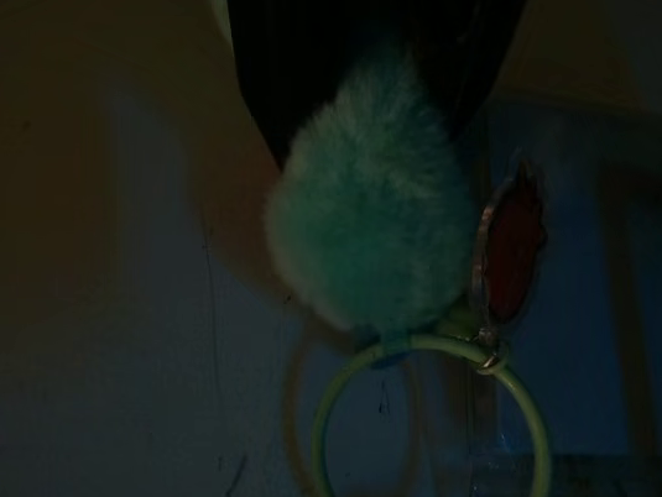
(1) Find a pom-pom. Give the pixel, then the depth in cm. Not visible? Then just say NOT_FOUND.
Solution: (x=371, y=236), 7.6 centimetres
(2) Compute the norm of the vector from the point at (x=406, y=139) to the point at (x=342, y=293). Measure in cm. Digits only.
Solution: 2.6
